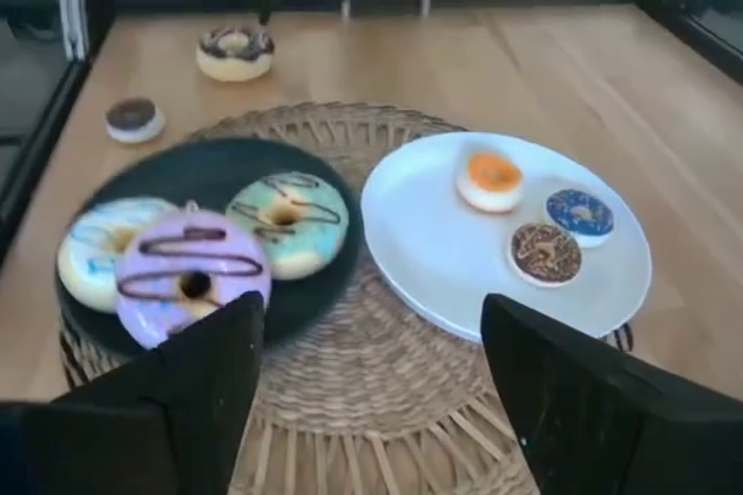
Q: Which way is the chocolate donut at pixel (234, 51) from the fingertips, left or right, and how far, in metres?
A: 0.116 metres to the left
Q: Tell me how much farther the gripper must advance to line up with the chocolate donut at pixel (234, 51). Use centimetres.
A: 40.0 centimetres
